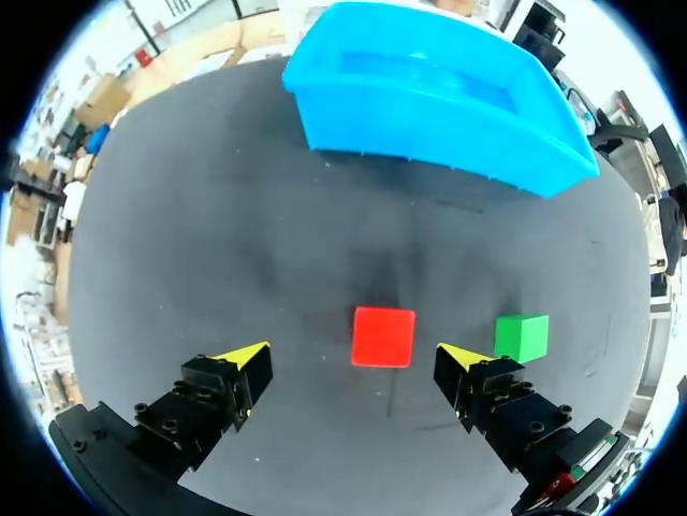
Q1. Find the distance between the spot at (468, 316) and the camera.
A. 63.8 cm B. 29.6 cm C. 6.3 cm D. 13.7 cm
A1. D

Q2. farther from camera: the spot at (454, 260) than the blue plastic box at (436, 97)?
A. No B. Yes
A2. B

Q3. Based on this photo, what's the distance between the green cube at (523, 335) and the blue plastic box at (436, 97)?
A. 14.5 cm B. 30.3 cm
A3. A

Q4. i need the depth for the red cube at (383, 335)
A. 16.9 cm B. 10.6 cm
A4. B

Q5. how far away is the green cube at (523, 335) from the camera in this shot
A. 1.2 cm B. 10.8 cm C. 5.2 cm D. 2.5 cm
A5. B

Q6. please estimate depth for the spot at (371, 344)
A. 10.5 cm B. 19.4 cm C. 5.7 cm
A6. A

